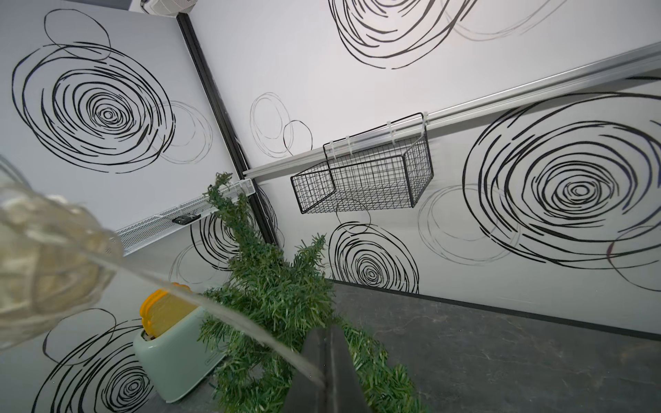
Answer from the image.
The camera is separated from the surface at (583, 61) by 33.9 centimeters.
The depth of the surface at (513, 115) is 41.1 centimeters.
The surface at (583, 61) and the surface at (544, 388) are 47.0 centimeters apart.
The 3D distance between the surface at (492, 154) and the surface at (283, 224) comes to 72.3 centimeters.
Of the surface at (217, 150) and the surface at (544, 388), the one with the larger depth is the surface at (217, 150).
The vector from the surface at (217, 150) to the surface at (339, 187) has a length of 49.4 centimeters.
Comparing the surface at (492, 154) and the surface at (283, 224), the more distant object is the surface at (283, 224).
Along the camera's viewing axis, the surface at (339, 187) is 67.1 centimeters out.
